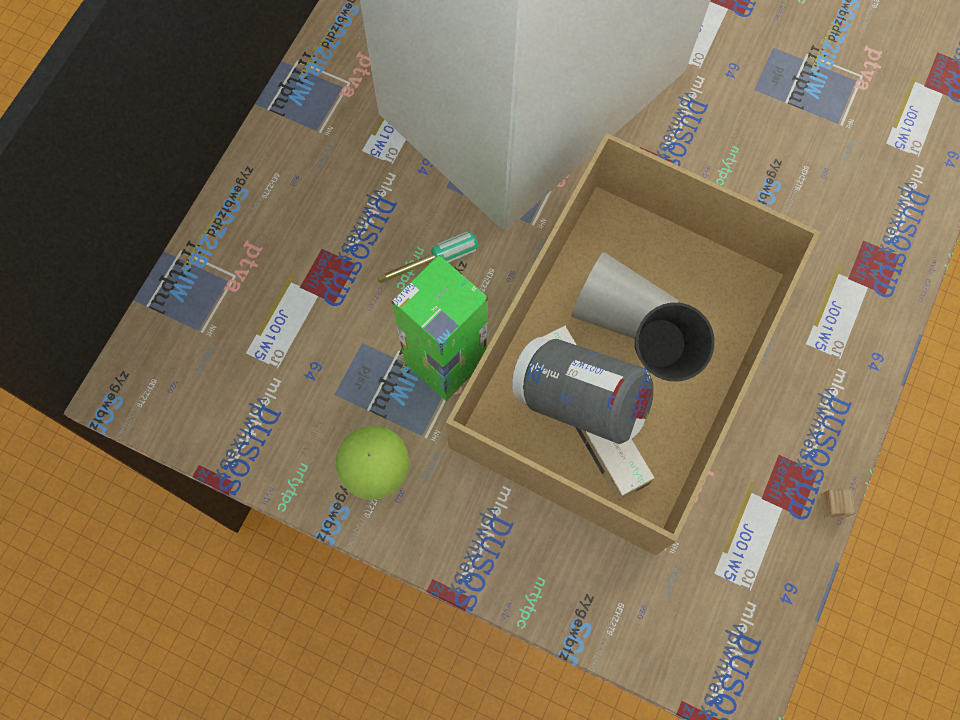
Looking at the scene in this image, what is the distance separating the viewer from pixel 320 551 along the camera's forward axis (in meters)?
2.046

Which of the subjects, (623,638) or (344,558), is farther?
(344,558)

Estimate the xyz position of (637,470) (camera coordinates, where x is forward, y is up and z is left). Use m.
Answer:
(1.110, -0.121, -0.172)

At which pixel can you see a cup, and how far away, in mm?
(674, 342), 1121 mm

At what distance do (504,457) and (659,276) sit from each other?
0.322 m

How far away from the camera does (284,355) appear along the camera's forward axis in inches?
46.89

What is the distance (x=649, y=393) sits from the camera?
105.7cm

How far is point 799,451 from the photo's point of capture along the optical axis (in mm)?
1161

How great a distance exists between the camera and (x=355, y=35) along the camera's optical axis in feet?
4.338

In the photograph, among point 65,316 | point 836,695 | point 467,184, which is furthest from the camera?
point 836,695

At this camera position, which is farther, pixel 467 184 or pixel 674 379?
pixel 467 184

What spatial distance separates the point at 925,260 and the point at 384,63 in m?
0.687

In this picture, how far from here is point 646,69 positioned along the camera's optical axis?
118.6 centimetres

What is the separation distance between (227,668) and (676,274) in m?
1.261

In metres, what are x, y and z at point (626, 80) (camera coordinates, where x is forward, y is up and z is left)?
(1.161, 0.319, -0.167)

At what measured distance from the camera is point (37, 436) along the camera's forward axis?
211.2 centimetres

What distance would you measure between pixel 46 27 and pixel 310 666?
1607 millimetres

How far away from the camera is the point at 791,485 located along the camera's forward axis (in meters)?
1.149
